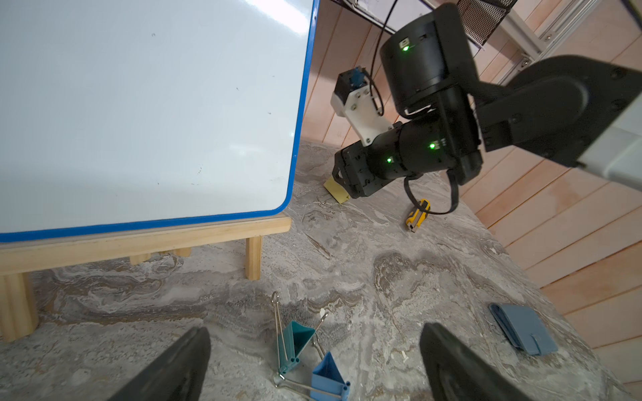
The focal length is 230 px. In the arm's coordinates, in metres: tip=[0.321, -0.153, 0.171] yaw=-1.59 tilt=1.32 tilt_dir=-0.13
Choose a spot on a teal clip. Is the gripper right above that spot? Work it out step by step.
Teal clip: pixel (296, 342)
Where the gripper would land: below the image
Error right in the image ~ 0.032 m
Error up in the image ~ 0.038 m
Image right, in the arm's axes = (cos(yaw), sin(yaw)) = (cos(-1.59), sin(-1.59)) = (-0.019, -1.000)
Image up, in the arm's axes = (-sin(yaw), cos(yaw)) = (1.000, -0.019)
Move = error right * image right + error up * image up = 0.032 * (-0.019, -1.000) + 0.038 * (1.000, -0.019) = (0.037, -0.033) m
New position = tip + move = (0.321, -0.153) + (0.037, -0.033) = (0.358, -0.186) m
Length of the move = sqrt(0.037**2 + (-0.033)**2) = 0.050 m
Lined up (within 0.02 m)? 0.050 >= 0.02, so no
